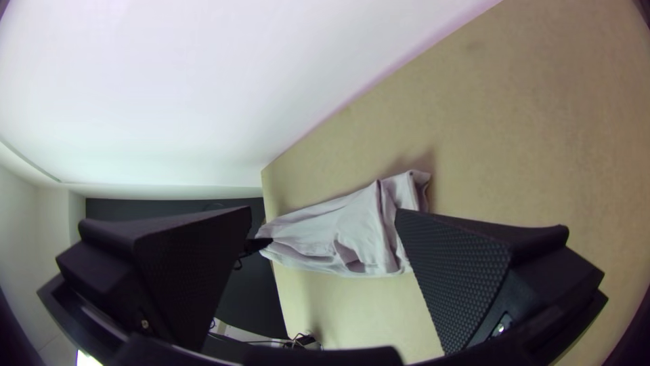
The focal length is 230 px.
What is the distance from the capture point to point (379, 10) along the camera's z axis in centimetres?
27.0

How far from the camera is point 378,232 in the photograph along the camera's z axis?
36.5cm

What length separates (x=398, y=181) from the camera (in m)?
0.35

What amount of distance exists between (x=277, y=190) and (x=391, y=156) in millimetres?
528

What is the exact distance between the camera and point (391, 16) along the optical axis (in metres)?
0.28

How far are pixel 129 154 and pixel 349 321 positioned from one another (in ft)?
2.75

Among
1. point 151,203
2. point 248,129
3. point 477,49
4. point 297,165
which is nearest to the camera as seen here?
point 477,49

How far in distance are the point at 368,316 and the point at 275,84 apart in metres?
0.52

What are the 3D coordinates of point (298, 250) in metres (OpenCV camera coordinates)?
(-0.075, 0.280, 0.638)

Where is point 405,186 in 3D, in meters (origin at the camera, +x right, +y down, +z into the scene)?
(0.124, 0.048, 0.339)

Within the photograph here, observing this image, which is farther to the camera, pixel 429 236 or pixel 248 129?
pixel 248 129

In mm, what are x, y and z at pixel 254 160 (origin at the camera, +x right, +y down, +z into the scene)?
(-263, 24, 854)

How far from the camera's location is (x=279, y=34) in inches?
11.64

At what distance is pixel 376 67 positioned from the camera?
39.6 cm

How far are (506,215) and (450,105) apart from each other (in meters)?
0.17

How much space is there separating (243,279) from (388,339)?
5.240 feet

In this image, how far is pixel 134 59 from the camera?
25.1 centimetres

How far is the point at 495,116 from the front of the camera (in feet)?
0.78

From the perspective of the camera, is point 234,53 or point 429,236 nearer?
point 429,236

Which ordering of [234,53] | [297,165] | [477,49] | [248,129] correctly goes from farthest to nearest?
[297,165] → [248,129] → [234,53] → [477,49]

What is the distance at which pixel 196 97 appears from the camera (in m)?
0.40

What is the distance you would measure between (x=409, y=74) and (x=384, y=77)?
74mm

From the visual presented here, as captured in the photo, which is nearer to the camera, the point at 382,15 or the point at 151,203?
the point at 382,15
